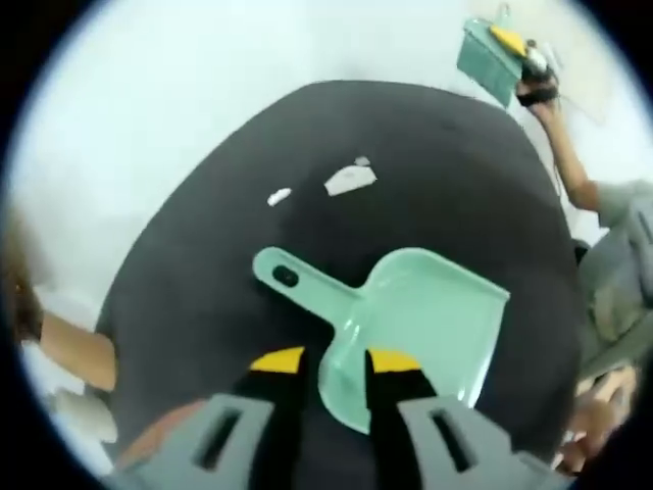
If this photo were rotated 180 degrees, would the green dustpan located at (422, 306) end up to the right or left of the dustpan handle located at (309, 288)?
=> Left.
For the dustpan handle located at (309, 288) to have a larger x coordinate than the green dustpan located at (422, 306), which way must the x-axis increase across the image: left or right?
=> Left.
